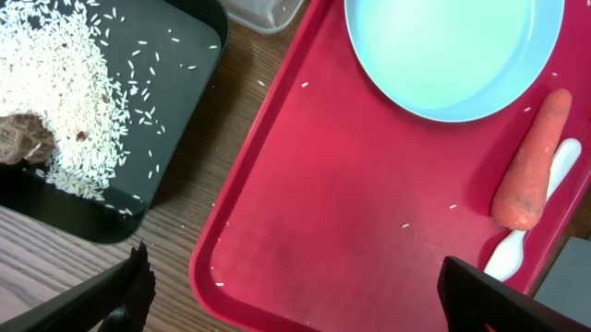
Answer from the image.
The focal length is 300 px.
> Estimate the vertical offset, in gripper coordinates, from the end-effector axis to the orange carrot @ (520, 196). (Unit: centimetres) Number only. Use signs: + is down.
6.1
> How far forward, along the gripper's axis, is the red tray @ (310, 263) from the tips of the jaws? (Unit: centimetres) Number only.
13.1
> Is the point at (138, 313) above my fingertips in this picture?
no
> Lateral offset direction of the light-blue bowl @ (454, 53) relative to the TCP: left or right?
right
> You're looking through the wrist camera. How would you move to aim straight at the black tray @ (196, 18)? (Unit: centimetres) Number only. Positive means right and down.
-7.6, -7.4
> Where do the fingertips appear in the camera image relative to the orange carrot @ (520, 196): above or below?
below
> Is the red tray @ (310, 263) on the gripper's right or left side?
right
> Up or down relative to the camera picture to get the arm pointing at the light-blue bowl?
up
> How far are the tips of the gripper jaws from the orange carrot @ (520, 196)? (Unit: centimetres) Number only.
24.6
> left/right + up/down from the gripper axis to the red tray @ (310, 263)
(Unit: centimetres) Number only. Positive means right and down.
1.4, 12.2
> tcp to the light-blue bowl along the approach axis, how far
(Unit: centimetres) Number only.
20.4
